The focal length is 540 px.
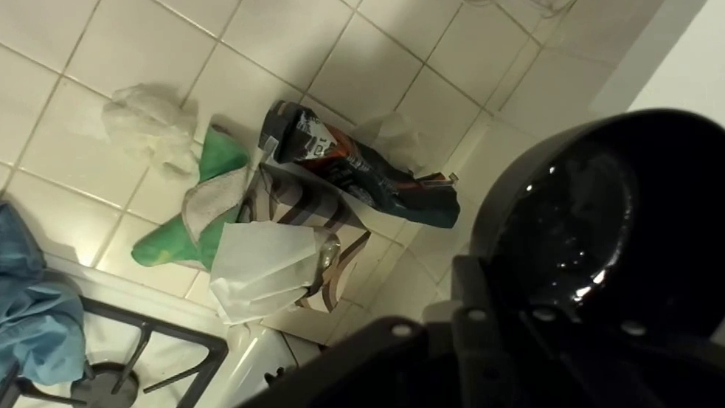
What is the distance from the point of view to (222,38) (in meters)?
0.612

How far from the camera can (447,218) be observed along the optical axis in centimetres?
65.1

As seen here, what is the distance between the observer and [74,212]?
627mm

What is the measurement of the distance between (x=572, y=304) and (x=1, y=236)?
59.1cm

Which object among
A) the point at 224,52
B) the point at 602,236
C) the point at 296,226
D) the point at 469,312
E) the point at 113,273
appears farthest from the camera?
the point at 113,273

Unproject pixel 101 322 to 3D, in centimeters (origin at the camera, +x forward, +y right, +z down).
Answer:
(69.5, -33.0, 15.0)

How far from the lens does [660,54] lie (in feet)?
0.701

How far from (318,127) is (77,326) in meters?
0.354

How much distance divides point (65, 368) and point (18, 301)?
9.9 centimetres

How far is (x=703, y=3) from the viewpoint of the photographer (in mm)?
209

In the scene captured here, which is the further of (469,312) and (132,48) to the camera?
(132,48)

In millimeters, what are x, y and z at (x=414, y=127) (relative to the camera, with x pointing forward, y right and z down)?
(735, 70, -104)

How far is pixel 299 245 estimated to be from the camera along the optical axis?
0.568m

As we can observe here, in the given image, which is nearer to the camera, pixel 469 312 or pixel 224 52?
pixel 469 312

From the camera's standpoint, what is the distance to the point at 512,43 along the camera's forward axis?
74.0cm

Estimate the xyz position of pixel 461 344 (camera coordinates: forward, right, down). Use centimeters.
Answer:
(11.0, 2.0, 2.9)

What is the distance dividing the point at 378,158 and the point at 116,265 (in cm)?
34.6

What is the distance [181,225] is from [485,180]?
0.399 metres

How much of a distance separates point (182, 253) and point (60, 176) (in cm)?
15.7

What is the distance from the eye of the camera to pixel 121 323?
70.4cm

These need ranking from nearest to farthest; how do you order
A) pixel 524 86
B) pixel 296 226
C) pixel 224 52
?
1. pixel 296 226
2. pixel 224 52
3. pixel 524 86

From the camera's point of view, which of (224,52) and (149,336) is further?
(149,336)

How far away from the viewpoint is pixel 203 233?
66.1cm
